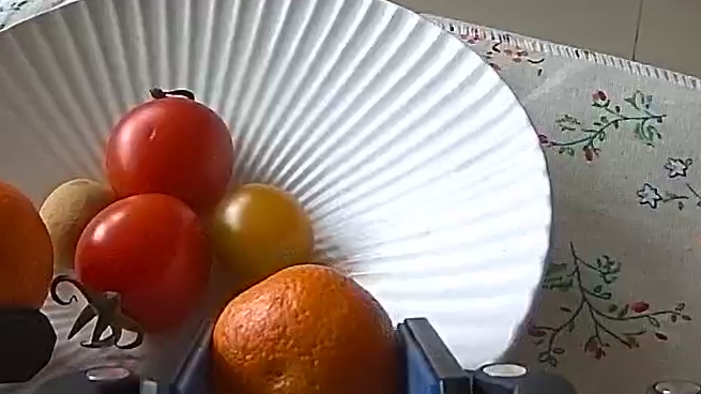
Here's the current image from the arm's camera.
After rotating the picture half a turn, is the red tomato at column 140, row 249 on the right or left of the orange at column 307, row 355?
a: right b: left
a
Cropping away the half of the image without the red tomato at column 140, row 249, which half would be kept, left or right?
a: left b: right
a
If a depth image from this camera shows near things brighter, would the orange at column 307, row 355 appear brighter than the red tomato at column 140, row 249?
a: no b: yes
b
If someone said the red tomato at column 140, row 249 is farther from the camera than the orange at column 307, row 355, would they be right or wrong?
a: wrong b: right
b
